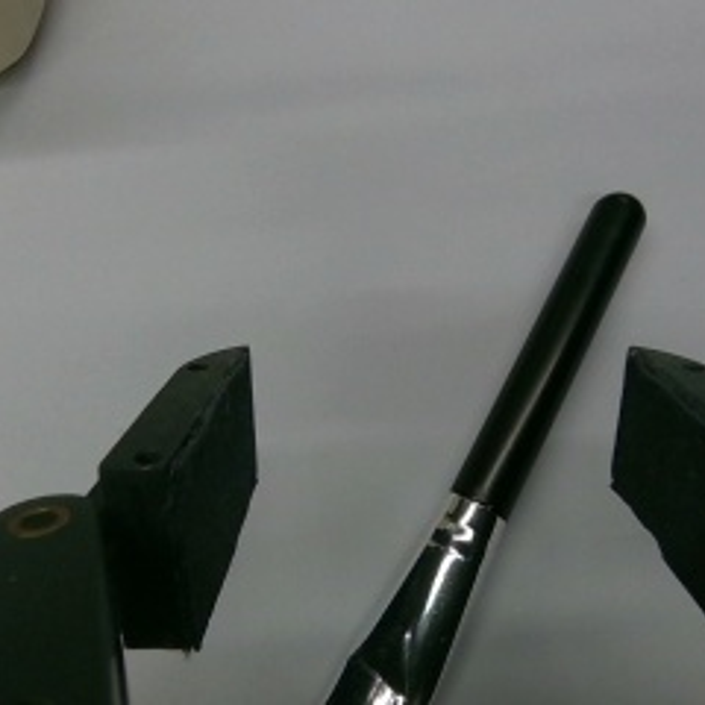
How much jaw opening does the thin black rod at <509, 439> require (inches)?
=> 0.4
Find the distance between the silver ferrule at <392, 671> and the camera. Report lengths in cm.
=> 11.0
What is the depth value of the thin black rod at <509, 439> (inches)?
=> 4.7
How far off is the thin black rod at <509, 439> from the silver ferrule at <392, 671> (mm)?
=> 46
